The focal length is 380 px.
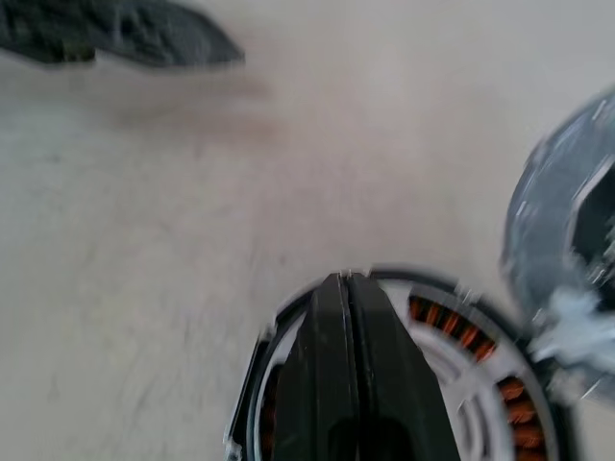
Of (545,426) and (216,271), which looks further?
(216,271)

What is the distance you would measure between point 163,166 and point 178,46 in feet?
0.178

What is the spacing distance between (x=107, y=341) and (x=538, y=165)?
0.151 m

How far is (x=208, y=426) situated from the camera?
0.121m

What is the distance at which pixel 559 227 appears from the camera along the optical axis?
101 millimetres

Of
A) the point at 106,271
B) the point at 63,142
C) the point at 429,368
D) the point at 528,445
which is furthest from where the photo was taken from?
the point at 63,142

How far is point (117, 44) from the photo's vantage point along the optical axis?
0.501 ft

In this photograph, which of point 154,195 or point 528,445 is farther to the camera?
point 154,195

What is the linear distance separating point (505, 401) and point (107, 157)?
0.193 m

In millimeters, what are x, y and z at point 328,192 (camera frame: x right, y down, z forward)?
(13, -19, 172)

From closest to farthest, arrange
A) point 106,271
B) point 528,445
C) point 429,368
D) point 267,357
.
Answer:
point 429,368, point 528,445, point 267,357, point 106,271

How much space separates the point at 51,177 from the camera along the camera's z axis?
18.2 centimetres

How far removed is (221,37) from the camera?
0.166 meters

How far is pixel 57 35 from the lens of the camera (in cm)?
15.0

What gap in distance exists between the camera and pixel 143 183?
0.177 metres

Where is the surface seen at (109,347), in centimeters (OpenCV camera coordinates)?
(-6.9, 4.1, 13.6)

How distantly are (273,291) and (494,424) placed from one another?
83mm

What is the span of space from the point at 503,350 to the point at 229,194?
0.122m

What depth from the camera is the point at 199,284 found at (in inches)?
5.86

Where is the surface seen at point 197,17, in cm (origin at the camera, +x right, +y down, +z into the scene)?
(-4.3, -9.0, 15.6)

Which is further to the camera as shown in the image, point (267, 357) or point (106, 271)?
point (106, 271)

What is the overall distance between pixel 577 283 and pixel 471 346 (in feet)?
0.110

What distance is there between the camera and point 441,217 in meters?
0.164
